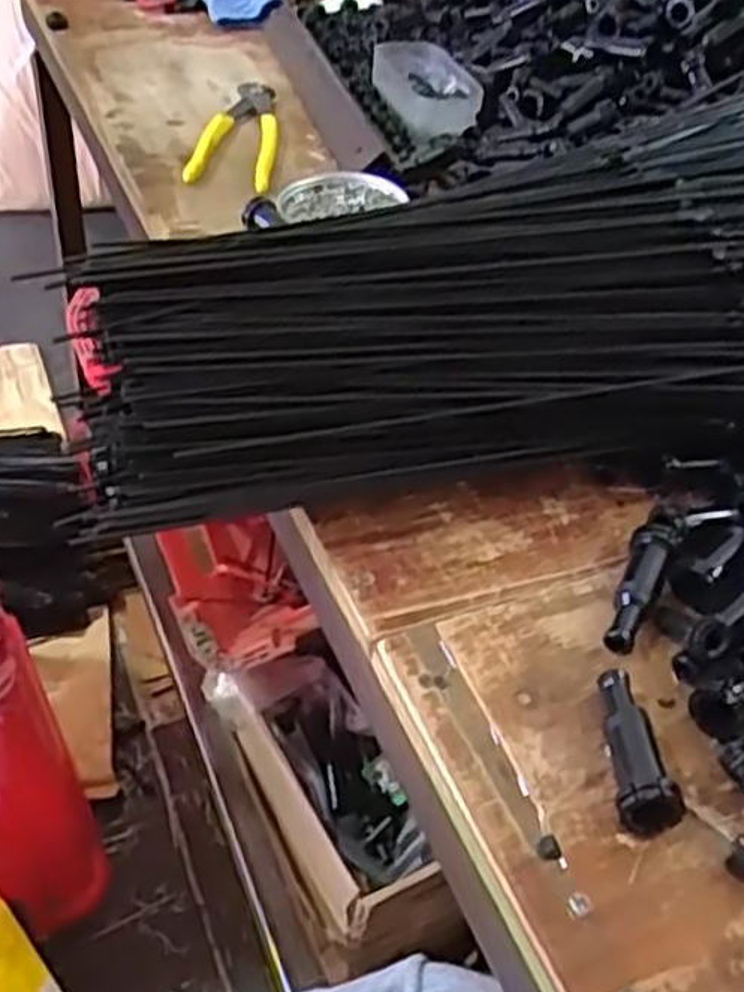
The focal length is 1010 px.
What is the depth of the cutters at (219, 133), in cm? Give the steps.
Edges: (255, 83), (255, 196)
Actual size ≈ 8.7 cm
Size in the image = 196 - 83 = 113 px
Distance = focal length × actual size / size in the image = 1010 × 8.7 / 113 = 77.8 cm
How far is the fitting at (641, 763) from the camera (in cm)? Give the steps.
Edges: (598, 676), (664, 831)
Actual size ≈ 6.6 cm
Size in the image = √((664 - 598)² + (831 - 676)²) = 168 px
Distance = focal length × actual size / size in the image = 1010 × 6.6 / 168 = 39.7 cm
